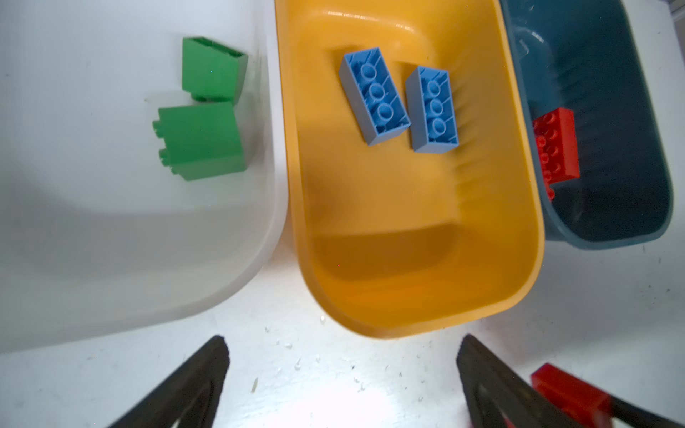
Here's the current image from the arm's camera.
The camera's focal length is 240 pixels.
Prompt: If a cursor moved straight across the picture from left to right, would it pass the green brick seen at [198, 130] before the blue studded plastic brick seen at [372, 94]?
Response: yes

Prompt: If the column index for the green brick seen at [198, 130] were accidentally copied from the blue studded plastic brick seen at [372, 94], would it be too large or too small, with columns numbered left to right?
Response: too large

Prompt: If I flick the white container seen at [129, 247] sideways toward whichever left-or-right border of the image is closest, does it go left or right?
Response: left

